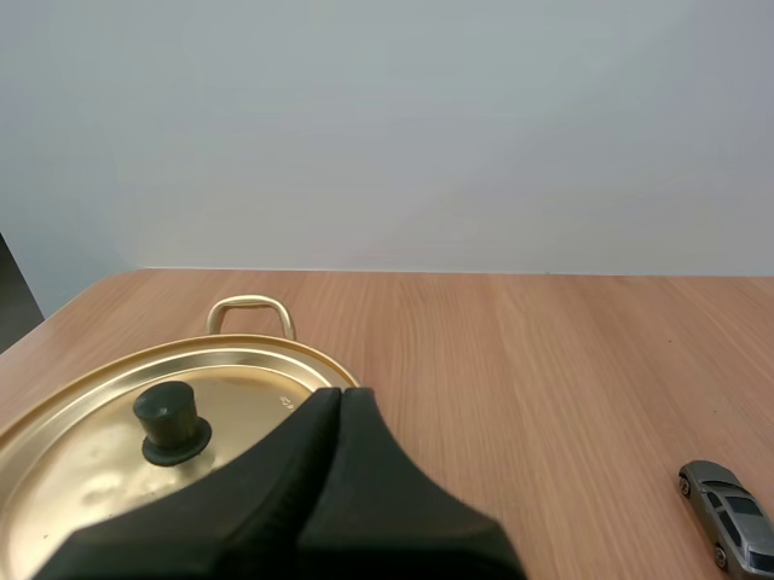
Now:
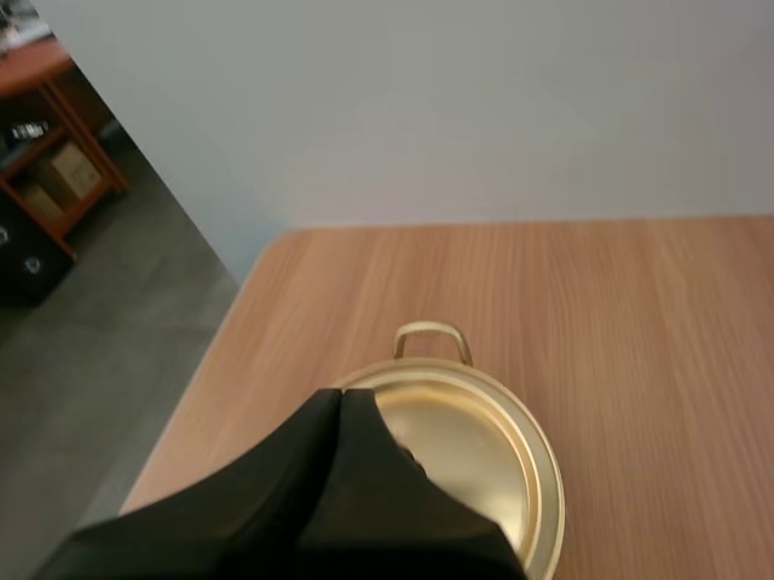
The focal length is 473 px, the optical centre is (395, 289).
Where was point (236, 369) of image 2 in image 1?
[8, 390]
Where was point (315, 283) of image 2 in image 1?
[144, 312]
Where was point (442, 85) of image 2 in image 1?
[304, 120]
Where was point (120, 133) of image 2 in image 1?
out of view
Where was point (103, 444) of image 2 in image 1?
out of view
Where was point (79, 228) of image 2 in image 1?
out of view
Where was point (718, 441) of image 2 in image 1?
[558, 442]
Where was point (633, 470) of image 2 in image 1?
[474, 473]
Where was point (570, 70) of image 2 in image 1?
[417, 120]
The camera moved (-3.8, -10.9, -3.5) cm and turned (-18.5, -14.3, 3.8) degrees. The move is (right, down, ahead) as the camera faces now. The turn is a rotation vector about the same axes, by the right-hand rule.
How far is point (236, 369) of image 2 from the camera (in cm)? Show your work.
Same point in image 1: (8, 390)
Lens distortion: small
Corrected for the turn = (8, 390) rotated by (18.5, 14.3, -3.8) degrees = (182, 249)
Disparity in y = 249 - 369 = -120 px
Pixels from centre = 249 - 289 = -40 px
Depth = (focal length · move down - pixels from centre · move ahead) / disparity = (473 · (-10.9) - (-40) · (-3.5)) / (-120) = (-5155.7 - 140) / (-120) = -5295.7 / (-120) = 44.1 cm
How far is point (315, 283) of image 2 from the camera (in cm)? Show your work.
Same point in image 1: (144, 312)
Lens distortion: small
Corrected for the turn = (144, 312) rotated by (18.5, 14.3, -3.8) degrees = (273, 173)
Disparity in y = 173 - 283 = -110 px
Pixels from centre = 173 - 289 = -116 px
Depth = (focal length · move down - pixels from centre · move ahead) / disparity = (473 · (-10.9) - (-116) · (-3.5)) / (-110) = (-5155.7 - 406) / (-110) = -5561.7 / (-110) = 50.6 cm
